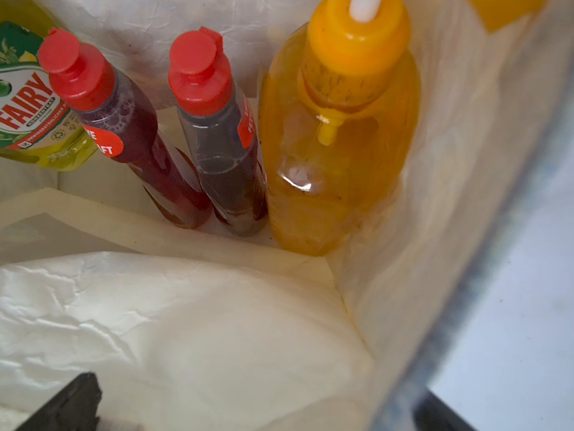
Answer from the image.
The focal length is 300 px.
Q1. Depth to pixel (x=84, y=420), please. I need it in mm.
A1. Approx. 79 millimeters.

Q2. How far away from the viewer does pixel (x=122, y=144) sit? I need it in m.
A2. Approx. 0.163 meters.

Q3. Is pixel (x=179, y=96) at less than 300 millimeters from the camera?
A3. Yes.

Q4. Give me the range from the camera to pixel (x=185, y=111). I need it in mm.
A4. Approx. 146 millimeters.

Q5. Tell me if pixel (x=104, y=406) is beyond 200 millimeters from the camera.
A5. No.

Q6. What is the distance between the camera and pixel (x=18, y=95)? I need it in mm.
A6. Approx. 171 millimeters.

